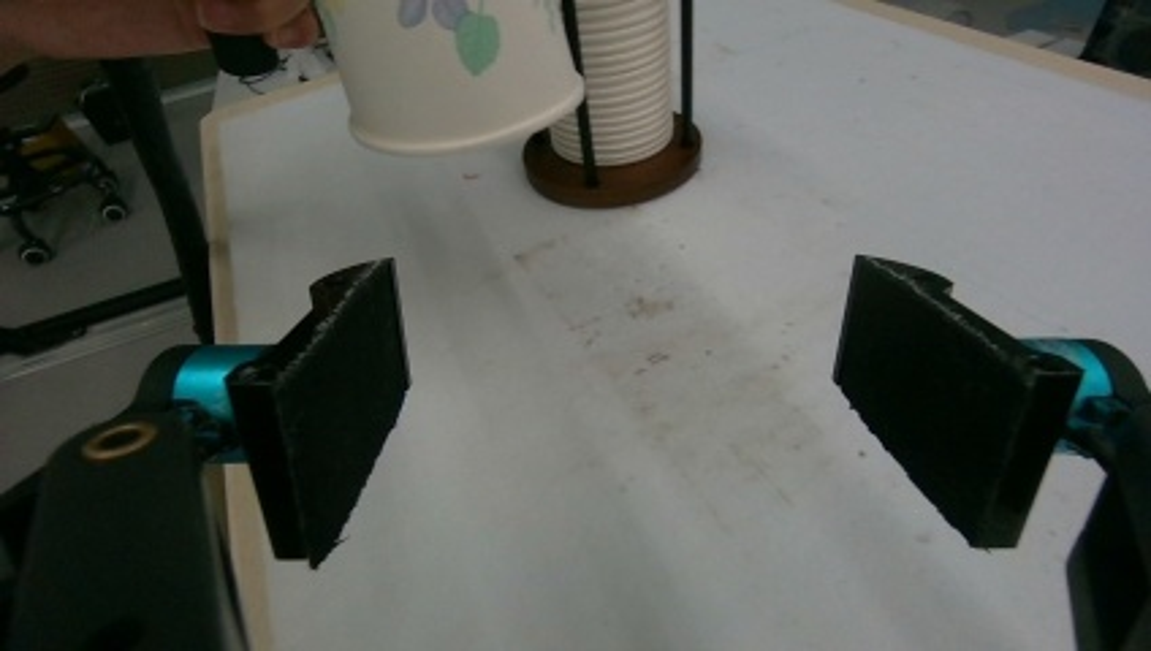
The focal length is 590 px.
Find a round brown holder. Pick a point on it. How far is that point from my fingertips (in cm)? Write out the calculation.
Where the fingertips would meet: at (621, 359), depth ≈ 11.2 cm
Round brown holder: at (636, 183), depth ≈ 32.2 cm
Ahead = object depth − fingertip depth = 32.2 − 11.2 = 21.0 cm
Right of the fingertips ≈ 2.5 cm
Down from the fingertips ≈ -8.4 cm
Straight-line distance = √(ahead² + right² + down²) = √(21.0² + 2.5² + (-8.4)²) = 22.8 cm
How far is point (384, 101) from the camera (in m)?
0.155
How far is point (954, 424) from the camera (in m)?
0.082
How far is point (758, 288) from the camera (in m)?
0.268
